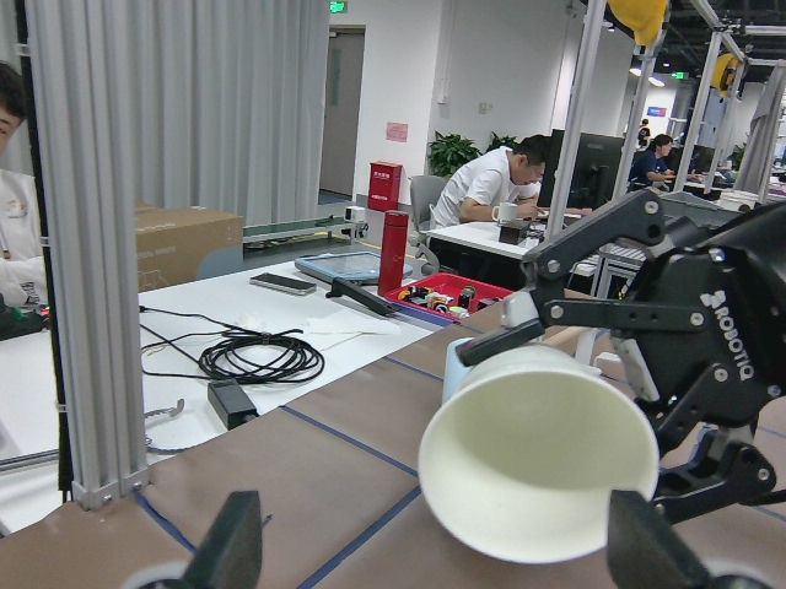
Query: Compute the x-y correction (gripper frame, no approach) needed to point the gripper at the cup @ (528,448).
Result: 2.2 inches right; 1.4 inches down
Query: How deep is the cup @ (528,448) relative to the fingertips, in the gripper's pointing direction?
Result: 5.1 inches
